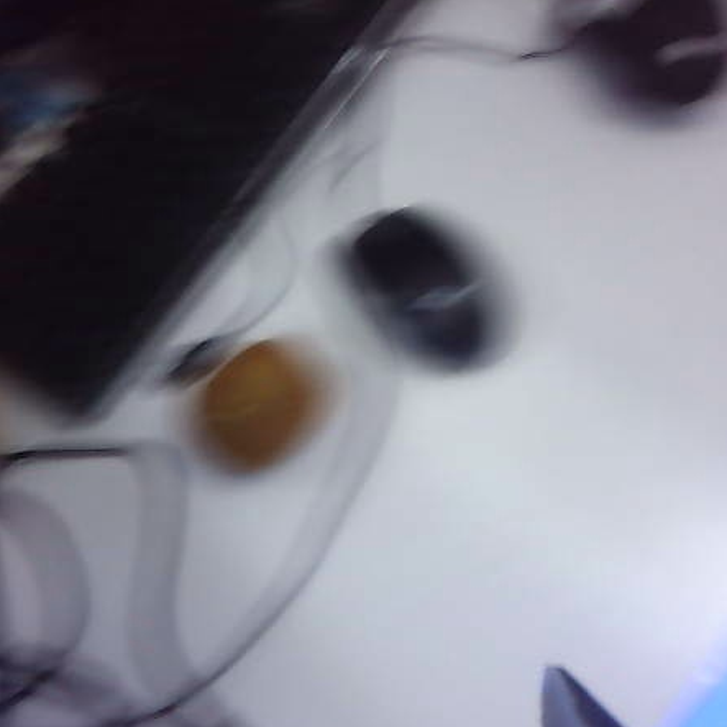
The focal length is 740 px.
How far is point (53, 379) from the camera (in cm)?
40.4
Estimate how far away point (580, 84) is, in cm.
45.2
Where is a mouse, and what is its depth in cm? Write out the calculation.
Location: (419, 283)
Edges: (368, 226), (483, 356)
Apparent size = √((483 - 368)² + (356 - 226)²) = 174 px
Real size ≈ 9.7 cm
Distance = focal length · real size / apparent size = 740 · 9.7 / 174 = 41.3 cm
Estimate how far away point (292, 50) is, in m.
0.467
